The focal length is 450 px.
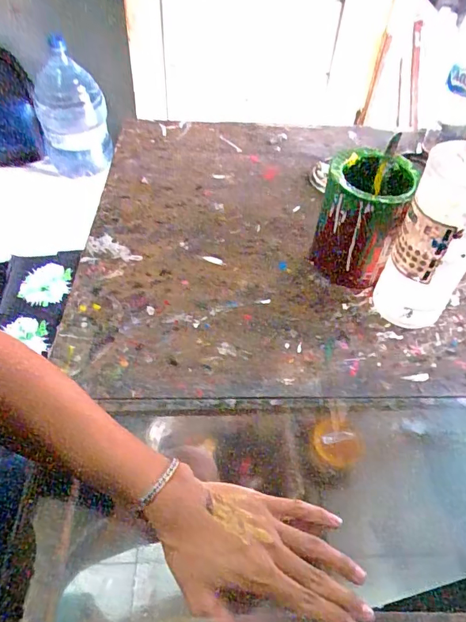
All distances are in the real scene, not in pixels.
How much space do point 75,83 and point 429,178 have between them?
1.524 meters

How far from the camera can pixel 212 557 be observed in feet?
1.100

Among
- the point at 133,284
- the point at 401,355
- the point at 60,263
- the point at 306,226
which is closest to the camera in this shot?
the point at 401,355

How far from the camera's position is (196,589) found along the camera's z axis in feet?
1.088

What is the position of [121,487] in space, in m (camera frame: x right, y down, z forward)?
(-0.087, 0.139, 0.356)

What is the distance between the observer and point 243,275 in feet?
1.970

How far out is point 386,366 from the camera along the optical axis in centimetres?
50.6

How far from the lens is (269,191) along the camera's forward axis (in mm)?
717

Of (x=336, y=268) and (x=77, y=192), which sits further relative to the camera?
(x=77, y=192)

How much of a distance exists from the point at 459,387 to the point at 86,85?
156.6 cm

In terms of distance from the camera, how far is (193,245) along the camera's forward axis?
2.054 ft

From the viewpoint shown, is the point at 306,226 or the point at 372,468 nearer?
the point at 372,468

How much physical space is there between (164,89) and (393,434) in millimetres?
2147

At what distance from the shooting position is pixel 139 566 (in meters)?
0.919

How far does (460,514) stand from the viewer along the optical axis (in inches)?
16.27

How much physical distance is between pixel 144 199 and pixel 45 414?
0.413 metres

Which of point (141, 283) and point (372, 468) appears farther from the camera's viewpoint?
point (141, 283)

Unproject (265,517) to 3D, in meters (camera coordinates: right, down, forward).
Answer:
(0.027, 0.171, 0.371)

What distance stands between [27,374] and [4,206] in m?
1.742

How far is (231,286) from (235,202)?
179 mm

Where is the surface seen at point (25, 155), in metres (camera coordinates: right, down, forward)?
(-0.820, -0.614, 1.792)

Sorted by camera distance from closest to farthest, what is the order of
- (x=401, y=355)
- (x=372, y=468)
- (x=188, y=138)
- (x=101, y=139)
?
(x=372, y=468), (x=401, y=355), (x=188, y=138), (x=101, y=139)

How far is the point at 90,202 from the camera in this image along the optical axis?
1818 millimetres
